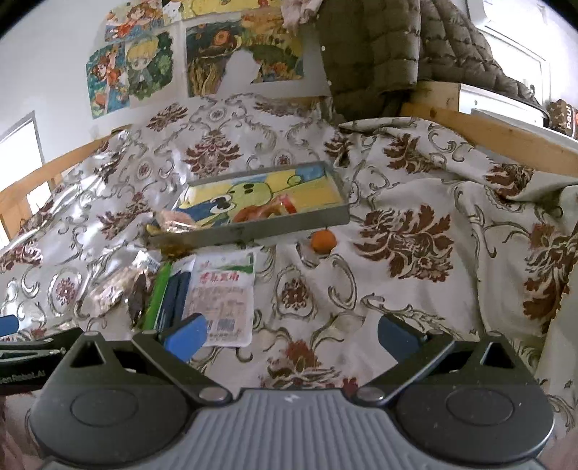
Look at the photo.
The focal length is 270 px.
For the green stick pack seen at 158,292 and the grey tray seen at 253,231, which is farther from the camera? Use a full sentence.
Ranking the green stick pack seen at 158,292 and the grey tray seen at 253,231 by depth, the farther comes out as the grey tray.
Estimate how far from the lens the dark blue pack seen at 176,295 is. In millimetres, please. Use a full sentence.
Seen from the camera, the dark blue pack seen at 176,295 lies at a depth of 326 millimetres.
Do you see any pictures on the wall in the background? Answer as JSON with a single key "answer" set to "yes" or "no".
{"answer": "yes"}
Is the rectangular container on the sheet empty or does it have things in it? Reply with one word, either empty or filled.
Filled
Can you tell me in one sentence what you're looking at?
I see a bed covered with a floral-patterned sheet, with a grey bin of colourful items, several packs and a small round orange object on it, and my black gripper in the foreground.
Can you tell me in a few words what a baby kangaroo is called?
It's called a joey.
